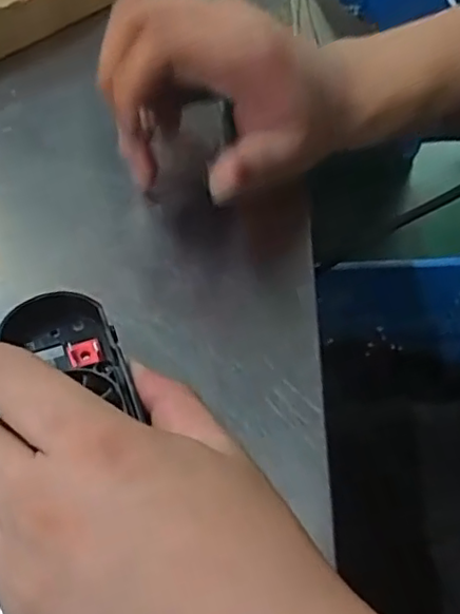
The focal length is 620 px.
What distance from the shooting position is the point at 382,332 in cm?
113.8

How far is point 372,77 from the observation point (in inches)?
14.32

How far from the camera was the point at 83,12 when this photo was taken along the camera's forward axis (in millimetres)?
483

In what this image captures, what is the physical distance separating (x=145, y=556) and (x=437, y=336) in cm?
108.9

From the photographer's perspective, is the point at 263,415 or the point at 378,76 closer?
the point at 263,415

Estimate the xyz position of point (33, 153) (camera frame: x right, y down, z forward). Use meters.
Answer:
(-0.120, -0.091, 0.387)

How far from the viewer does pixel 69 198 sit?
362 mm

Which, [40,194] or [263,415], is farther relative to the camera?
[40,194]

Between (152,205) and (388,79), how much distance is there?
13.8cm

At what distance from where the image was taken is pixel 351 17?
2106 mm

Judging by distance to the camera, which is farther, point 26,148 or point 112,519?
point 26,148

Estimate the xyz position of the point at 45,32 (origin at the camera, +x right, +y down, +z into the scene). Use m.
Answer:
(-0.132, -0.188, 0.466)

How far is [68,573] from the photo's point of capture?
5.86 inches

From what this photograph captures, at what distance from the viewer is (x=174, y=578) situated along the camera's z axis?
0.491 feet

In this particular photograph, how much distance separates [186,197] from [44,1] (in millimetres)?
198

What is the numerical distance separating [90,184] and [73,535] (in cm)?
25.6

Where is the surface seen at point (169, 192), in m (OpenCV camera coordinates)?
(-0.036, -0.061, 0.361)

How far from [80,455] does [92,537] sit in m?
0.02

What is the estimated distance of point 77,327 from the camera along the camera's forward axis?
257mm

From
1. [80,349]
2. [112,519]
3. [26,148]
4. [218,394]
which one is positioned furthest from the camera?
[26,148]

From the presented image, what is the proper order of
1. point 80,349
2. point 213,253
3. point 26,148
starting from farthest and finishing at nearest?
point 26,148 → point 213,253 → point 80,349

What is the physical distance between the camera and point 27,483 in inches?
6.35
